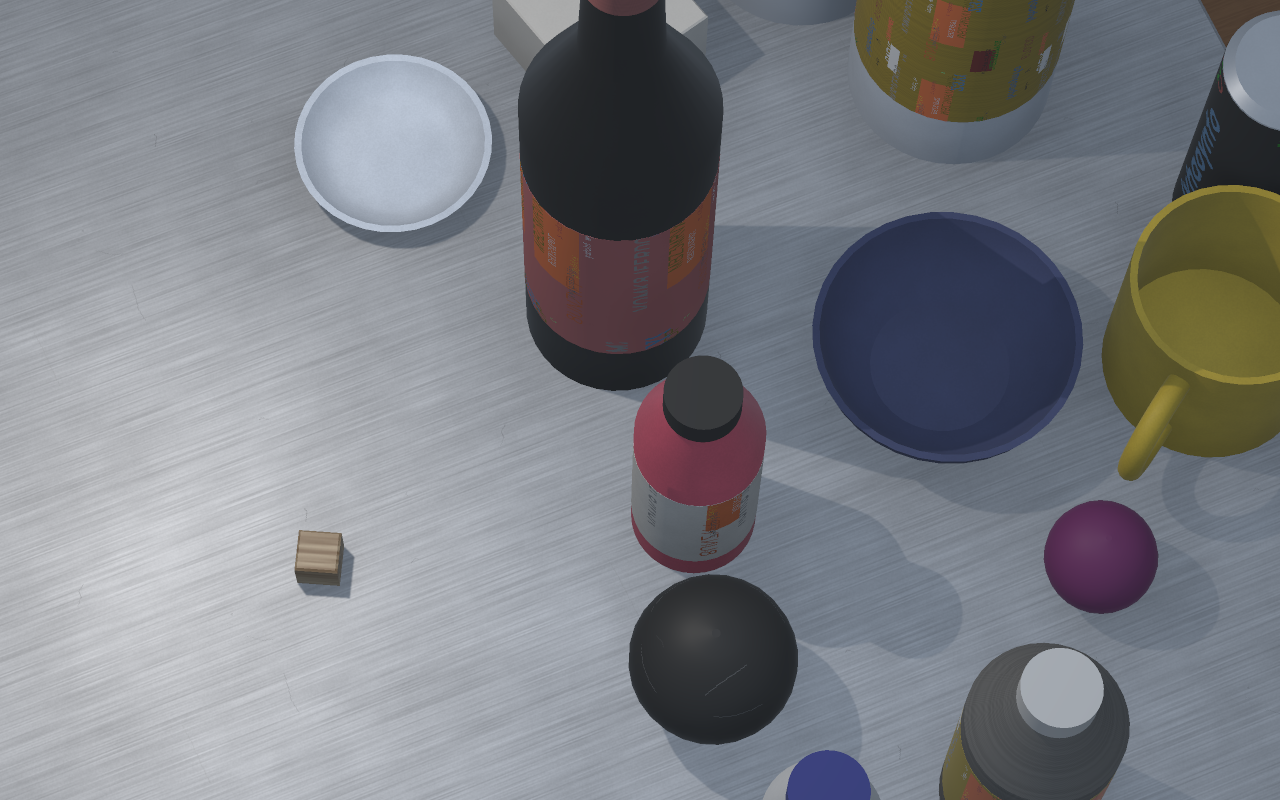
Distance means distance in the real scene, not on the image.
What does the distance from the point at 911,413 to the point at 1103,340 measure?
88mm

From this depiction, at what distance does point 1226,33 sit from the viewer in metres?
2.433

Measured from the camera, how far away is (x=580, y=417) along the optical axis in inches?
55.51

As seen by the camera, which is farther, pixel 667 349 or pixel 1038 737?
pixel 667 349

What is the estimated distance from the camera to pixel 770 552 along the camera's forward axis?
1389mm

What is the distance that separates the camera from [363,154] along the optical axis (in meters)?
1.449

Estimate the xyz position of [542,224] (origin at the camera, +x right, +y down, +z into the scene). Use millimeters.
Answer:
(-37, -67, 1294)

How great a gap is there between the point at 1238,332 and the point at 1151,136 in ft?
0.321

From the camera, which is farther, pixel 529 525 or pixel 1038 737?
pixel 529 525

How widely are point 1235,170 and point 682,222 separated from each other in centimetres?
23.8

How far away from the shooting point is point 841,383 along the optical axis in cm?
139.7

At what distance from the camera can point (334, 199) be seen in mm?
1434

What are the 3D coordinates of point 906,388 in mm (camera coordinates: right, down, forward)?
(111, -5, 1413)

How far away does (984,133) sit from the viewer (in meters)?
1.432

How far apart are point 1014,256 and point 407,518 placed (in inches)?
10.74

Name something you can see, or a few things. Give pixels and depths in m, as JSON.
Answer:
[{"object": "cube", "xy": [319, 557], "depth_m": 1.367}, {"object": "ball", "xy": [1101, 557], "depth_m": 1.344}]

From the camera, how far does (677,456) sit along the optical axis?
128.9 cm

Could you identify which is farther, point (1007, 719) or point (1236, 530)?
point (1236, 530)
